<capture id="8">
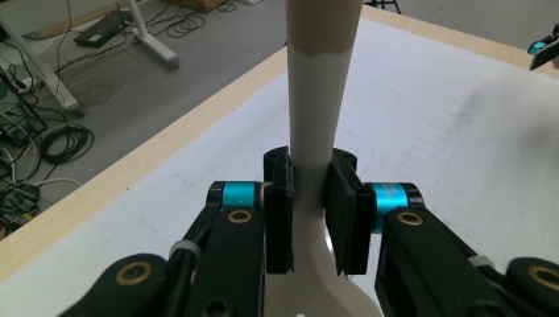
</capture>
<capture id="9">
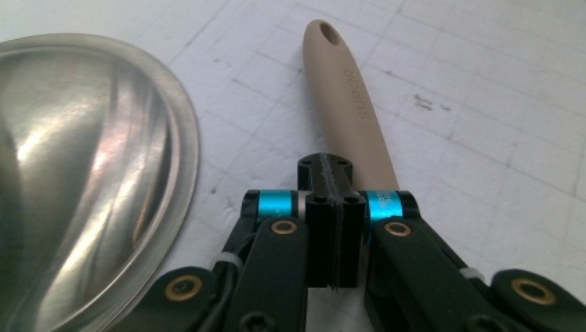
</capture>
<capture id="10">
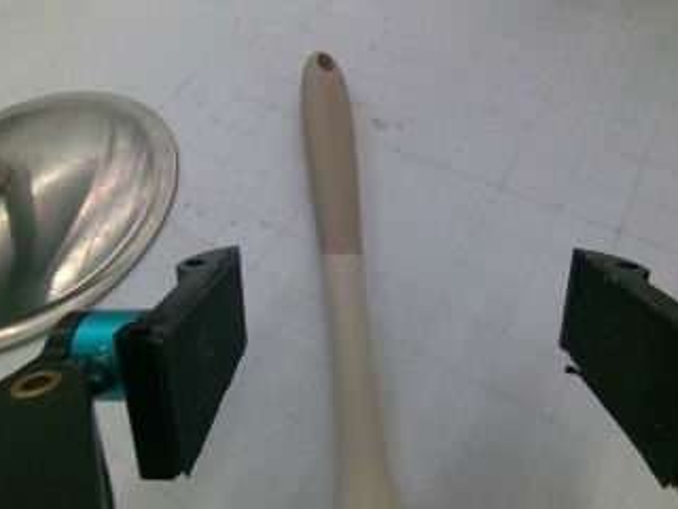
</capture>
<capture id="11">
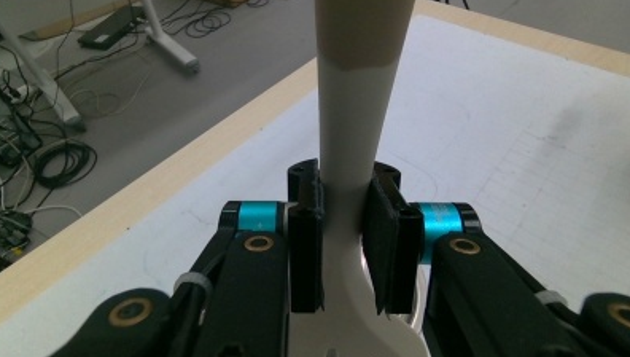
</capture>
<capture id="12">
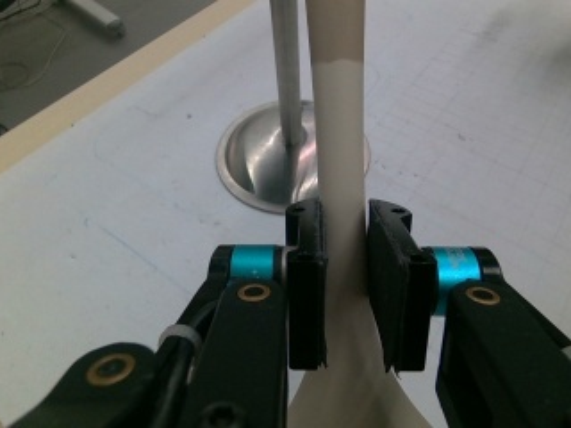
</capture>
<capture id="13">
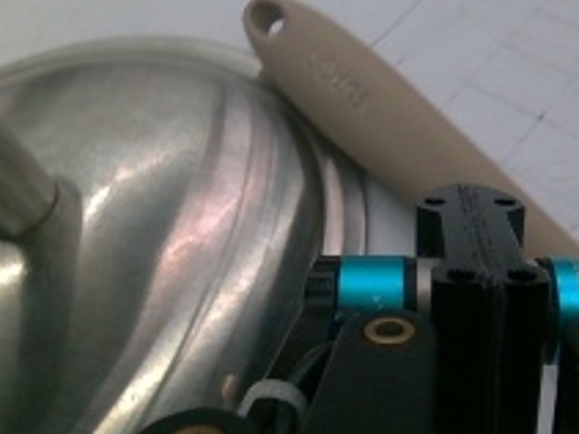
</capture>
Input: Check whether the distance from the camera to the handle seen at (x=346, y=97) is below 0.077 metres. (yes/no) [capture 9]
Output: no
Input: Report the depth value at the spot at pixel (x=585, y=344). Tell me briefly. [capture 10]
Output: From the lens, the spot at pixel (x=585, y=344) is about 0.092 metres away.
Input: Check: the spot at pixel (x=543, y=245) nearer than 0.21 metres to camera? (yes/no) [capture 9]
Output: yes
